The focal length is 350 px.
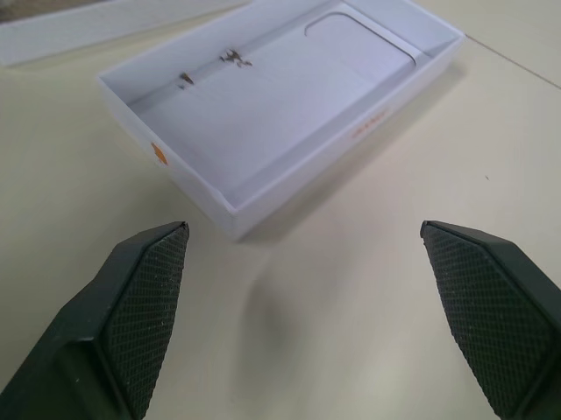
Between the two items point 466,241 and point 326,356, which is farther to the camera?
point 326,356

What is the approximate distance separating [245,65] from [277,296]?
14.7 cm

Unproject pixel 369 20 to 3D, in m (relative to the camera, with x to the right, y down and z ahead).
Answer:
(0.070, -0.141, 0.256)

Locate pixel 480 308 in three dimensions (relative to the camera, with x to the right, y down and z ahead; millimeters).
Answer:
(44, 21, 73)

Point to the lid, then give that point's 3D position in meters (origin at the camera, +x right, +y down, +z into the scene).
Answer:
[263,106], at (-0.007, -0.060, 0.202)

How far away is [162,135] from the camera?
7.15 inches

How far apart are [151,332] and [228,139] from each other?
0.132 meters

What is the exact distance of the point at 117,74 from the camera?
0.176m

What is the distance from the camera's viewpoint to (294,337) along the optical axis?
141 millimetres

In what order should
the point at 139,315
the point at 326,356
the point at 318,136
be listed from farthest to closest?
the point at 318,136
the point at 326,356
the point at 139,315

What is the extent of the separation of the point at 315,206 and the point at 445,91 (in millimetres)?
133

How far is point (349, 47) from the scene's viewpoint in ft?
0.785

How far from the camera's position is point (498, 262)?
70 mm

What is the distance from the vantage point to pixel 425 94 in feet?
0.735

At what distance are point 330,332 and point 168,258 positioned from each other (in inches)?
3.39

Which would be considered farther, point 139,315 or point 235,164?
point 235,164

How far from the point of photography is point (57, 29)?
0.680 feet

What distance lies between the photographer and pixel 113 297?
0.061 metres
